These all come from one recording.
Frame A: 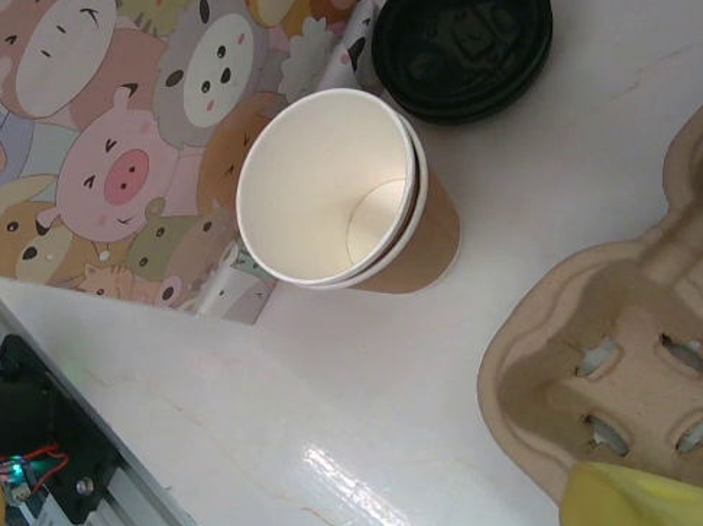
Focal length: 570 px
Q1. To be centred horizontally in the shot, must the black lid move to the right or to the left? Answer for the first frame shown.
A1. Left

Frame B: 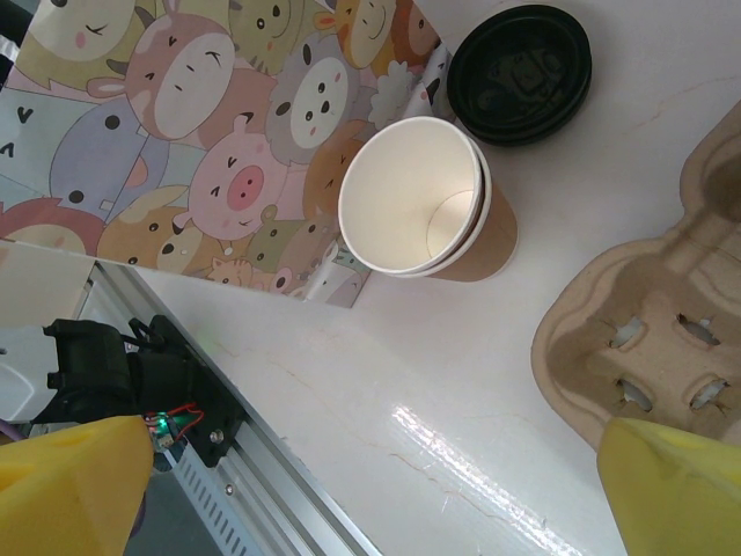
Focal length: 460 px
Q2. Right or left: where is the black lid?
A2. Right

